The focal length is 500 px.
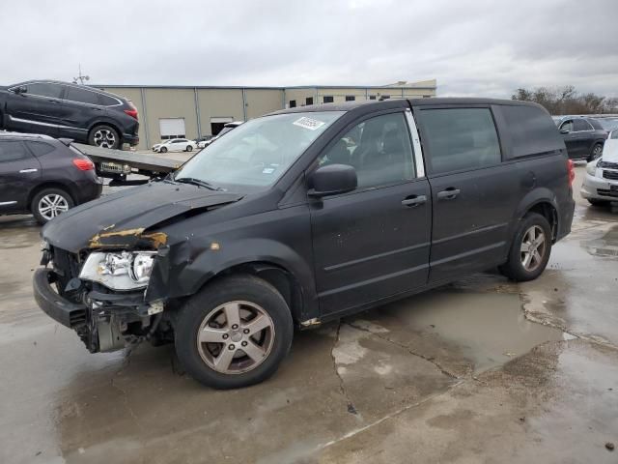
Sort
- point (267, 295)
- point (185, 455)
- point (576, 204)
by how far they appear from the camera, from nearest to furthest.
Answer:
point (185, 455) < point (267, 295) < point (576, 204)

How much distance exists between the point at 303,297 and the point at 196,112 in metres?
57.7

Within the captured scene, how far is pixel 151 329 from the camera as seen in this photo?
118 inches

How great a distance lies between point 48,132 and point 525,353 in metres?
11.4

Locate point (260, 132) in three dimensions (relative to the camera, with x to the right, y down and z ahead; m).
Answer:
(-0.40, -0.82, 4.11)

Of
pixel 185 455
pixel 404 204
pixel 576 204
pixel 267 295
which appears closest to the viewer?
pixel 185 455

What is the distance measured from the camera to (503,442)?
102 inches

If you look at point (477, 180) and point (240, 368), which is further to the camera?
point (477, 180)

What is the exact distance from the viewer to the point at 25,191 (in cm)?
813

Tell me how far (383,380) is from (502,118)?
9.25ft

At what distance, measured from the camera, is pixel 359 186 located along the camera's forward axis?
3.62 metres

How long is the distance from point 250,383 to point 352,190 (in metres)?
1.48

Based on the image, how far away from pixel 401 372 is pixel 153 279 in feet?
5.67

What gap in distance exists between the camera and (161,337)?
321 centimetres

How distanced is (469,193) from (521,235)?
98 centimetres

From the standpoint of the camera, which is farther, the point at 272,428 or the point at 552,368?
the point at 552,368

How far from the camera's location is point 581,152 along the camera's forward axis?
17938mm

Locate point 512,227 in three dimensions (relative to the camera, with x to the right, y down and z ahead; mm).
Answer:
(1892, -40, 4645)

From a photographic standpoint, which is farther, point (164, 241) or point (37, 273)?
point (37, 273)

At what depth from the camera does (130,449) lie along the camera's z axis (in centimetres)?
265

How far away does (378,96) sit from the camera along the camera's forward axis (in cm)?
443

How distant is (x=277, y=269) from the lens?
325 cm

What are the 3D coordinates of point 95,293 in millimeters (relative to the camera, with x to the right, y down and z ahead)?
(-1213, 348, 2830)
